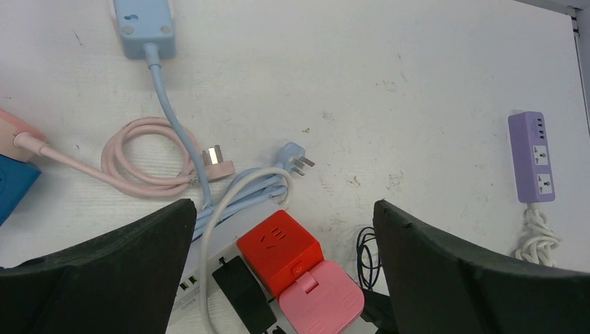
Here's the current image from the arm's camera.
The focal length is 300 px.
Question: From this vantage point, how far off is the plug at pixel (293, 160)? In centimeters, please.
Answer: 35 cm.

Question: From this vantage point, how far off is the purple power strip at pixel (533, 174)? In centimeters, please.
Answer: 51 cm.

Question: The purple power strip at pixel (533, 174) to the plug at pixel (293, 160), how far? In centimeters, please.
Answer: 44 cm.

